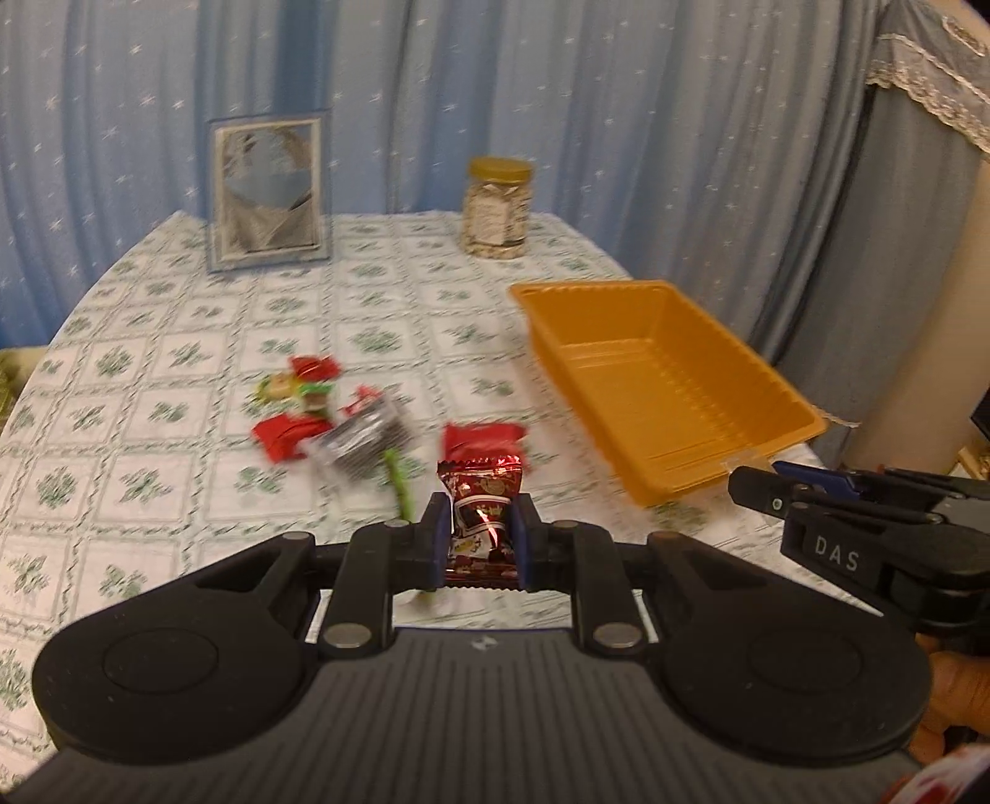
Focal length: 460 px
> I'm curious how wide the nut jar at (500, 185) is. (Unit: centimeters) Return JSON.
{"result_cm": 9.6}
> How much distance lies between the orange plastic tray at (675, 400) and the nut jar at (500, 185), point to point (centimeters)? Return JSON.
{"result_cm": 37.9}
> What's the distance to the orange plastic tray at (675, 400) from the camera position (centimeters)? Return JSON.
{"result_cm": 44.1}
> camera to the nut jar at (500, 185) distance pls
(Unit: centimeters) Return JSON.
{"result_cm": 60.4}
